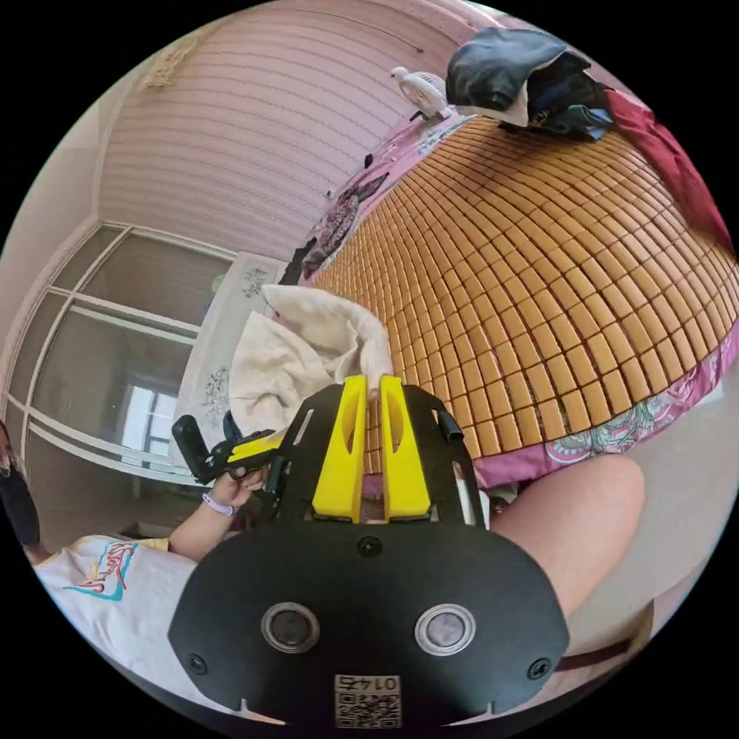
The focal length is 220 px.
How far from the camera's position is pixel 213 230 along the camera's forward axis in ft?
4.942

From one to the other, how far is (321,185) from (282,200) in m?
0.363

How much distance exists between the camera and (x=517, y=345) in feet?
0.731

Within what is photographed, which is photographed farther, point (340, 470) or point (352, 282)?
point (352, 282)

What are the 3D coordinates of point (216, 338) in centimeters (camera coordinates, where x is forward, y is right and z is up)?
(137.7, -112.3, 27.3)

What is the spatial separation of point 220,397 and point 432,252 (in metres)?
1.442

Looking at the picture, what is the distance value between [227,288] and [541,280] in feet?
6.750

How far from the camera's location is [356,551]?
0.139 ft

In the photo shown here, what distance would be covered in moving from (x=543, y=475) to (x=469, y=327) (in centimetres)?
21.9

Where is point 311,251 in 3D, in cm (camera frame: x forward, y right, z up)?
(101.2, -29.4, 65.0)

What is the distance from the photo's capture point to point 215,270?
5.683 ft

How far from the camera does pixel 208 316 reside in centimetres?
140.8

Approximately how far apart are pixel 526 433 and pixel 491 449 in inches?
1.82

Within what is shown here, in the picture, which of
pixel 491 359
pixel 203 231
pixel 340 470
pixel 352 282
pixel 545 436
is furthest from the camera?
pixel 203 231

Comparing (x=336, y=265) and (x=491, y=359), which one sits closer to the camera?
(x=491, y=359)

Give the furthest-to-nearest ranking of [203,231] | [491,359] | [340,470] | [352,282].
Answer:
[203,231] → [352,282] → [491,359] → [340,470]

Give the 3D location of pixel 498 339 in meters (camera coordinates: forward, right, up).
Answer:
(0.245, 0.167, 0.045)

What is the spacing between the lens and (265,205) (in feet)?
4.658

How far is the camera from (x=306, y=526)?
0.156 feet

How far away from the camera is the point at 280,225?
1616mm

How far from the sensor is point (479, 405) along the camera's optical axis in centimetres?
24.7

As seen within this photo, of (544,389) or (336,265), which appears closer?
(544,389)

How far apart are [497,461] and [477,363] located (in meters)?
0.127
